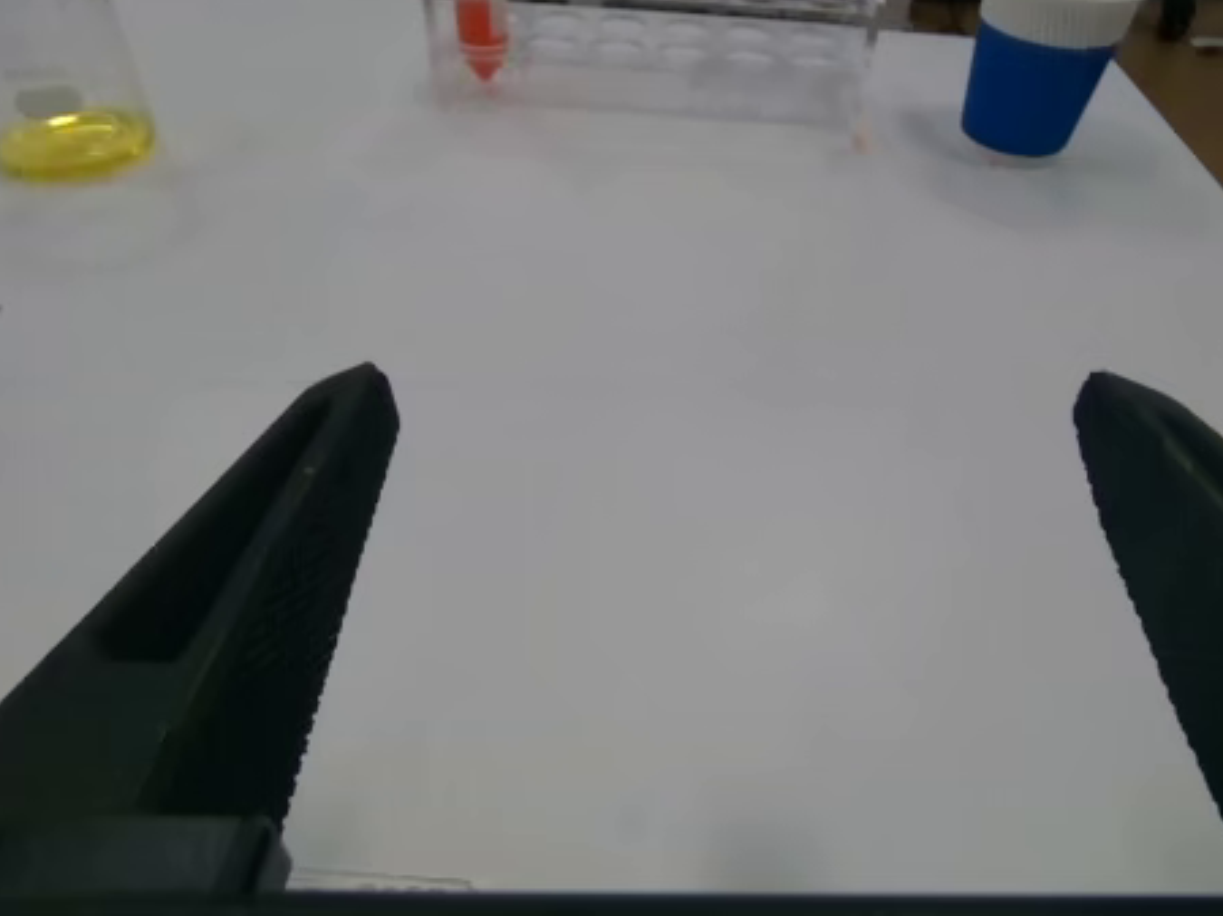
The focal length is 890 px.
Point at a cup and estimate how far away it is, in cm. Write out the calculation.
Pixel: (1061, 4)
Edges: (977, 43), (1106, 64)
Size in pixels = √((1106 - 977)² + (64 - 43)²) = 131 px
Physical size ≈ 6.4 cm
Distance = focal length · physical size / size in pixels = 890 · 6.4 / 131 = 43.5 cm
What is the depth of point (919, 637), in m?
0.267
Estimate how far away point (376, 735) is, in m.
0.234
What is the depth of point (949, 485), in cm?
31.2
